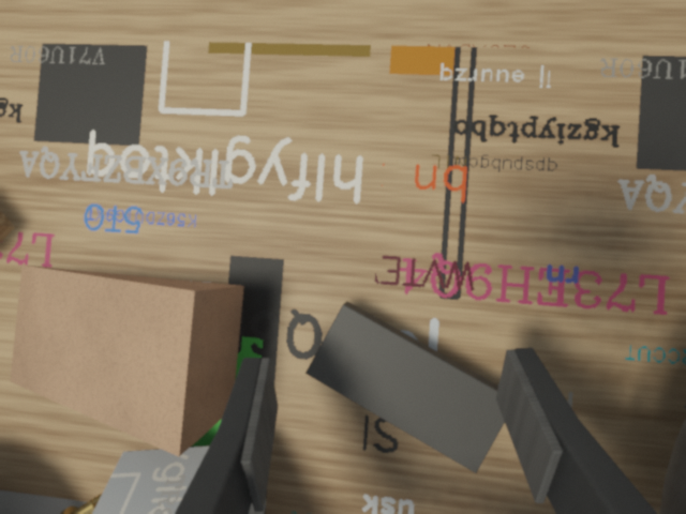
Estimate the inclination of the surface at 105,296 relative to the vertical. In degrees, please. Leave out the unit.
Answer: 65
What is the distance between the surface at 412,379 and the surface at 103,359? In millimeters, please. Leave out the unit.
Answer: 108
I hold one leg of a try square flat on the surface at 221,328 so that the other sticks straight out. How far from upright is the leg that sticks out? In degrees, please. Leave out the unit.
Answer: 90
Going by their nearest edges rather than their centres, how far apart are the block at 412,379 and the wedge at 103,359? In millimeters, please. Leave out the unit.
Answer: 31
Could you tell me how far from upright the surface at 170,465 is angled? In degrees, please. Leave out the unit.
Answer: 34
